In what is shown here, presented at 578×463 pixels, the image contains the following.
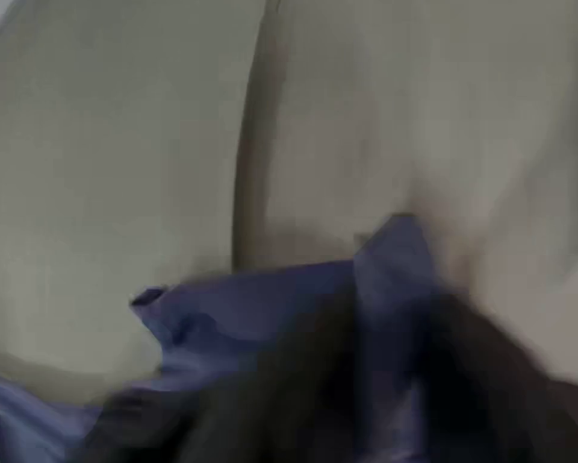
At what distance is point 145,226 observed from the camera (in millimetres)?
175

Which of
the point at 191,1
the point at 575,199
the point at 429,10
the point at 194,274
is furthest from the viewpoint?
the point at 191,1

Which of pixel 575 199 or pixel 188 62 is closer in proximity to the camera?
pixel 575 199

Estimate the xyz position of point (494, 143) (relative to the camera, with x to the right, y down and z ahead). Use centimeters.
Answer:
(7.2, -2.9, 10.2)

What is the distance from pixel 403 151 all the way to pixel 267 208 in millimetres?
59

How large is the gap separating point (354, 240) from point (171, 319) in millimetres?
97

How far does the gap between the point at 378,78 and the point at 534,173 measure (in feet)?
0.237

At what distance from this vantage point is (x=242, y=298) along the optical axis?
14.6cm

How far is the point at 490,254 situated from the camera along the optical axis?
0.102 metres

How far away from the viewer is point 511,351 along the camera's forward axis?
0.065 m

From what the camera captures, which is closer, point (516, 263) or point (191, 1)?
point (516, 263)

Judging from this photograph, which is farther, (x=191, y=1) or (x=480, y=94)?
(x=191, y=1)

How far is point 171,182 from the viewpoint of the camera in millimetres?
169

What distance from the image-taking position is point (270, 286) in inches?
5.56

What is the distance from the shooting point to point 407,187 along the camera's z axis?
11.6cm

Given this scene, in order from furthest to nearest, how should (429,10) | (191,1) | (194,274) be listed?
1. (191,1)
2. (194,274)
3. (429,10)

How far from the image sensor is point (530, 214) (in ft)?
0.314

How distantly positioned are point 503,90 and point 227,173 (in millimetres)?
121

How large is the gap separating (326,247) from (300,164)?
3.5cm

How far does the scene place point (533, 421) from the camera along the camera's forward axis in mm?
46

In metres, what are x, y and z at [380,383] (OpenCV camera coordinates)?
(0.022, 0.043, 0.088)

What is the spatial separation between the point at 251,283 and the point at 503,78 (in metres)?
0.130

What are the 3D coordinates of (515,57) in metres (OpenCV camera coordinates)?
(0.085, -0.065, 0.098)
